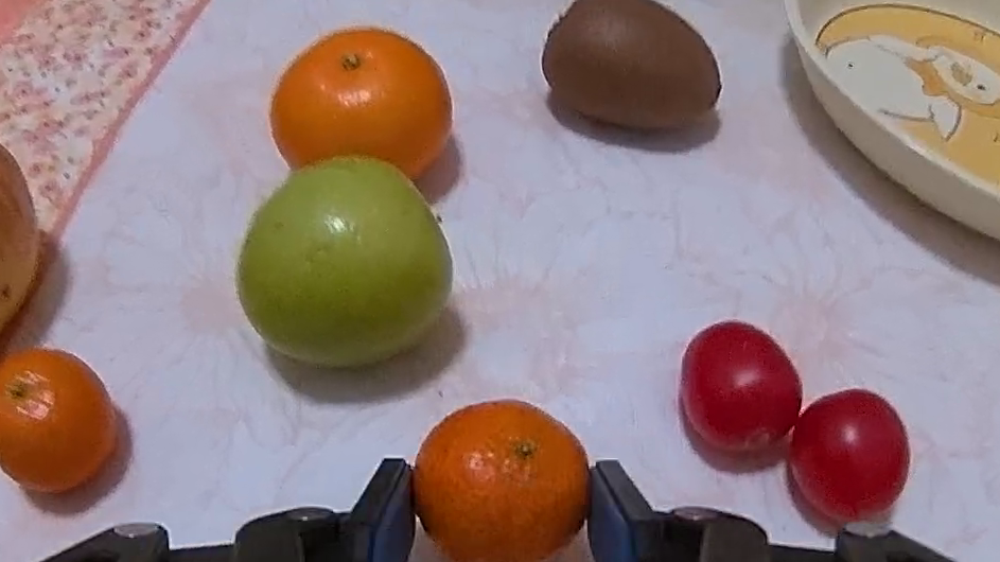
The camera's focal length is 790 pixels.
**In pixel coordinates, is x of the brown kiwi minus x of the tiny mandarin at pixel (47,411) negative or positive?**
Positive

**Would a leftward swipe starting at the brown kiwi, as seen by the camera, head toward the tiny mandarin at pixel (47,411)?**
Yes

